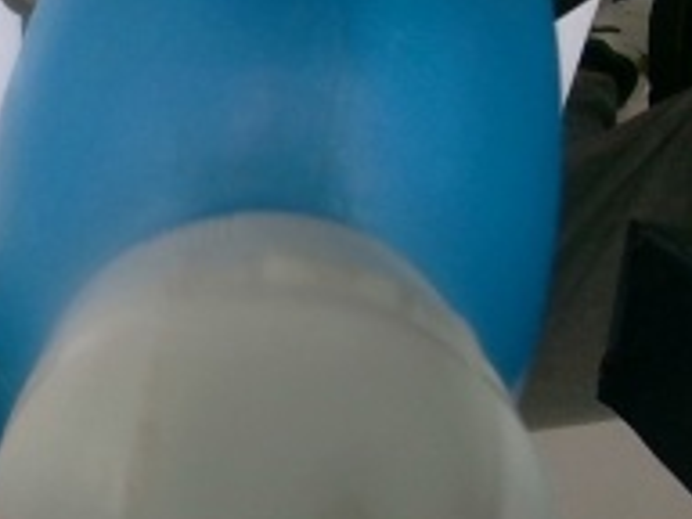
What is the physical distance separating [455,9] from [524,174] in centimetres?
1.8

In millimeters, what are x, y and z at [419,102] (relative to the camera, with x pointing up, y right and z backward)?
(15, 7, -77)

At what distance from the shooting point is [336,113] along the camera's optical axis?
7.3cm

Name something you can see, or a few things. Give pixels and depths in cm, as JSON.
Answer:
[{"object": "pale grey cap", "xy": [257, 430], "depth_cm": 5.7}]

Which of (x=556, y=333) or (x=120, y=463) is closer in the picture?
(x=120, y=463)

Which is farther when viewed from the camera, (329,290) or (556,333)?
(556,333)

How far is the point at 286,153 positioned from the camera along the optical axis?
72 mm

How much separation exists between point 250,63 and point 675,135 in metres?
0.47

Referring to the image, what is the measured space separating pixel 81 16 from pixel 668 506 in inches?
56.58

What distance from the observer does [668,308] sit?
9.1 cm

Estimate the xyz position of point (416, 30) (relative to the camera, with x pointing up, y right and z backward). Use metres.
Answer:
(0.022, 0.007, -0.077)

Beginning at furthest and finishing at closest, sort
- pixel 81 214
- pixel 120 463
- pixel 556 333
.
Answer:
pixel 556 333, pixel 81 214, pixel 120 463

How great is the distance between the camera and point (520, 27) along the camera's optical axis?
3.36 inches

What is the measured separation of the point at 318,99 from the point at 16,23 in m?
0.29

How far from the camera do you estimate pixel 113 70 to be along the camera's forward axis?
0.07m

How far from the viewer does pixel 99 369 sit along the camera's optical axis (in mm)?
58

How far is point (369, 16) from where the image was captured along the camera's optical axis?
7.5cm

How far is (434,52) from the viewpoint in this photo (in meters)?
0.08
